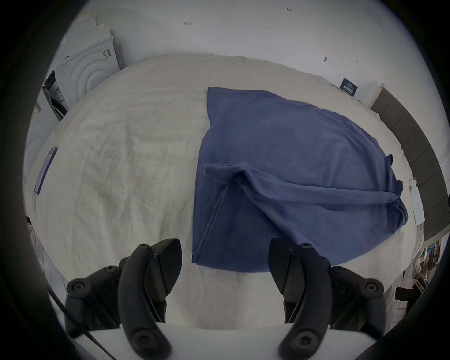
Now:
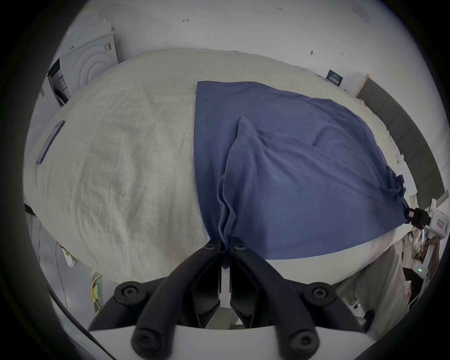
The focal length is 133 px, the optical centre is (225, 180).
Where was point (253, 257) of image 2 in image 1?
on the gripper
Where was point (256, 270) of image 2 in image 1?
on the gripper
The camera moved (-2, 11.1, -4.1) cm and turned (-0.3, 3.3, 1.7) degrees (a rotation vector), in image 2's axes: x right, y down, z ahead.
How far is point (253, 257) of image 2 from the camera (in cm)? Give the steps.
In image 1: it moves with the camera, so can't triangulate
Depth ≈ 7.5 cm
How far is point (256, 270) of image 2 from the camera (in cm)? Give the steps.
In image 1: it moves with the camera, so can't triangulate
Depth ≈ 6.2 cm
